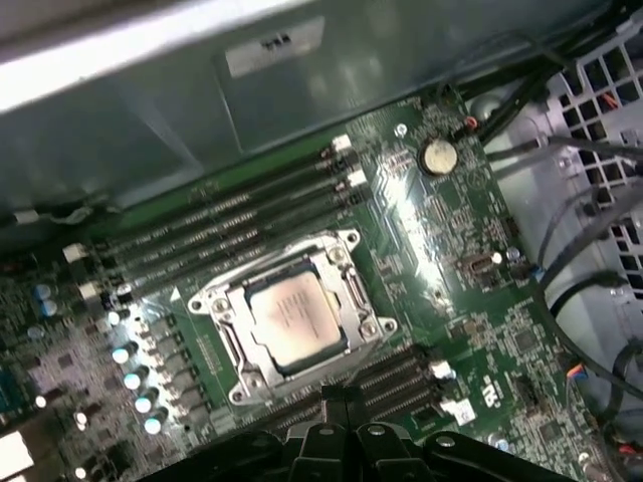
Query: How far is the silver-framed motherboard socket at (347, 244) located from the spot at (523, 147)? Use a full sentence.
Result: Measured in 3D, the distance from the silver-framed motherboard socket at (347, 244) to the spot at (523, 147) is 0.137 m.
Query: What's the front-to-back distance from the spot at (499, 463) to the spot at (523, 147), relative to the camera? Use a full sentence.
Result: Along the optical axis, the spot at (523, 147) lies beyond the spot at (499, 463) by 0.164 m.
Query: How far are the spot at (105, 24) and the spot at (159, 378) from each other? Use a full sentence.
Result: Between the spot at (105, 24) and the spot at (159, 378), the distance is 0.188 m.
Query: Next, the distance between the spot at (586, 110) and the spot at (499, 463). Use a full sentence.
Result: The actual distance between the spot at (586, 110) and the spot at (499, 463) is close to 0.226 m.
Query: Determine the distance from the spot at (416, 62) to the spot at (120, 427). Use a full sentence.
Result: The spot at (416, 62) and the spot at (120, 427) are 0.241 m apart.
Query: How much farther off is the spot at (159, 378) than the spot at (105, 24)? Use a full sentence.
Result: The extra depth of the spot at (159, 378) over the spot at (105, 24) is 0.143 m.
